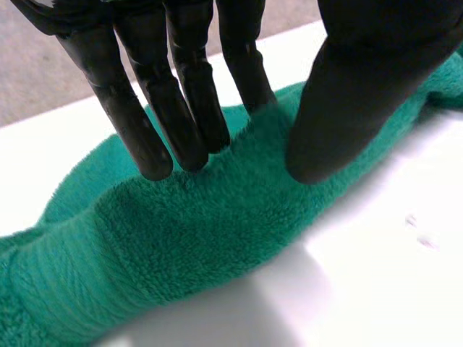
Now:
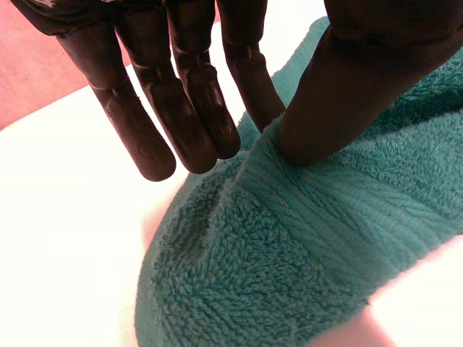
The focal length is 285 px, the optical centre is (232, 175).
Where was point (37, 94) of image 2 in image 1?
out of view
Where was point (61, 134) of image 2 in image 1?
out of view
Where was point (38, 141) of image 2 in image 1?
out of view
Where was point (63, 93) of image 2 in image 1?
out of view
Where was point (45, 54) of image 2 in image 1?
out of view
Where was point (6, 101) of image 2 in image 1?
out of view
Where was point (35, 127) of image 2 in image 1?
out of view
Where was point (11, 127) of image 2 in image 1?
out of view
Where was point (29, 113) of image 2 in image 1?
out of view
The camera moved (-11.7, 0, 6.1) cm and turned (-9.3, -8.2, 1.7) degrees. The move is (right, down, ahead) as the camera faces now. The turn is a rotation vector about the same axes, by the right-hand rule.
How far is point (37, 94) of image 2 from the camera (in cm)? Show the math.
In image 1: out of view, so can't triangulate
Depth ≈ 54.7 cm
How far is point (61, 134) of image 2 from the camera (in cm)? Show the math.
In image 1: out of view, so can't triangulate
Depth ≈ 39.9 cm
